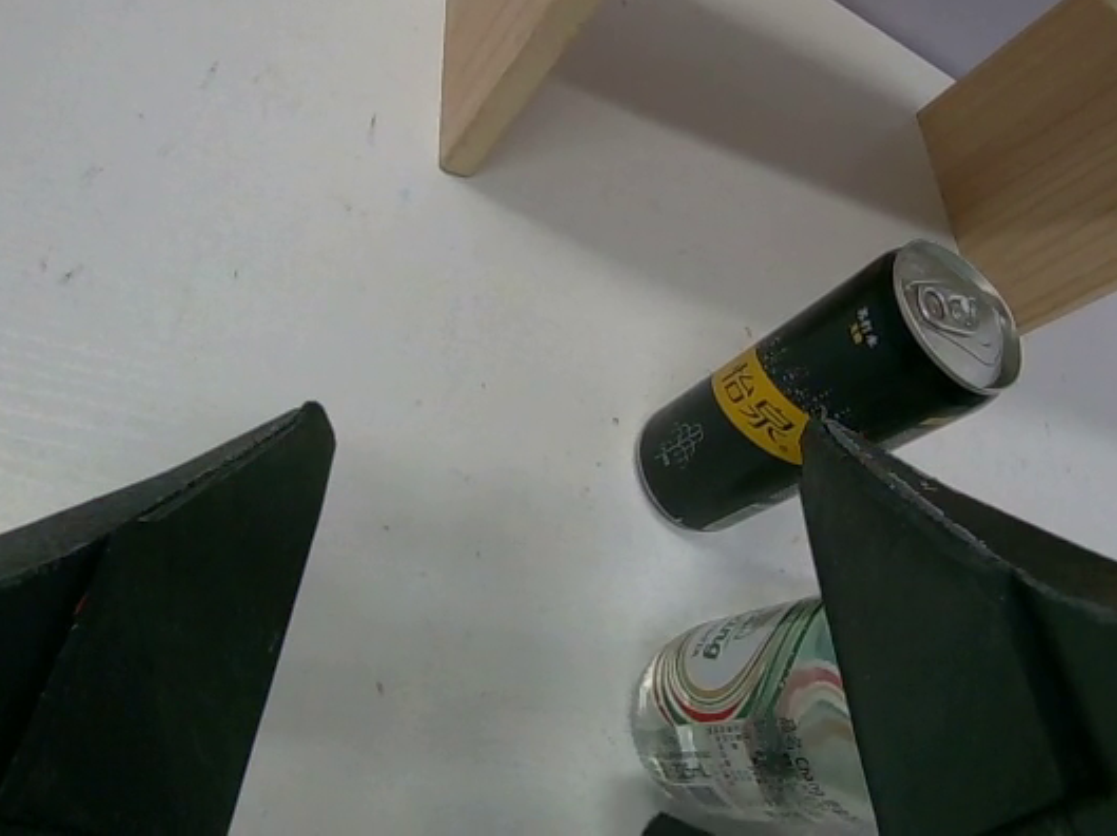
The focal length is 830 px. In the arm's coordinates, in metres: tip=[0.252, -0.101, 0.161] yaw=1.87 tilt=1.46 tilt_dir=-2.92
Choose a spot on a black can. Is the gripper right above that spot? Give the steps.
Black can: pixel (915, 340)
Going straight down, the gripper lands at: (317, 601)
Offset right in the picture: about 0.117 m
Offset up in the picture: about 0.061 m
Picture right, in the arm's axes = (cos(yaw), sin(yaw)) = (cos(1.87), sin(1.87)) = (-0.295, 0.956)
Picture up, in the arm's axes = (-sin(yaw), cos(yaw)) = (-0.956, -0.295)
Move = offset right * picture right + offset up * picture up = 0.117 * (-0.295, 0.956) + 0.061 * (-0.956, -0.295) = (-0.093, 0.094) m
Goal = tip + move = (0.252, -0.101) + (-0.093, 0.094) = (0.159, -0.007) m
Distance to move = sqrt((-0.093)^2 + 0.094^2) = 0.132 m
Lined up (within 0.02 m)? 0.132 >= 0.02, so no
